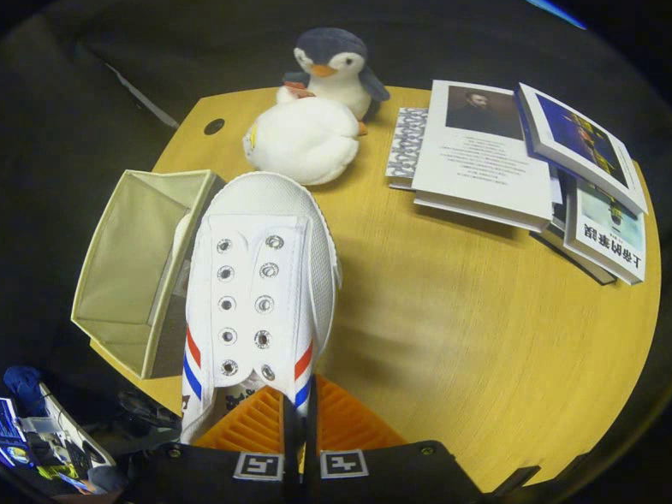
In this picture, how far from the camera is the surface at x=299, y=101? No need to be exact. approx. 34 cm
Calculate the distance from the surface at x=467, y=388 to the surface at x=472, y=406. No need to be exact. approx. 3 cm
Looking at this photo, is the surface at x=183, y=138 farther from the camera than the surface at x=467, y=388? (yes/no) yes
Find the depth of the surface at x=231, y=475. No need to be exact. approx. 5 cm
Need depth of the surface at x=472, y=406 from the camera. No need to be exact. approx. 28 cm
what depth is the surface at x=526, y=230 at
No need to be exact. approx. 34 cm
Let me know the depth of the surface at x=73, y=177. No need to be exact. approx. 54 cm
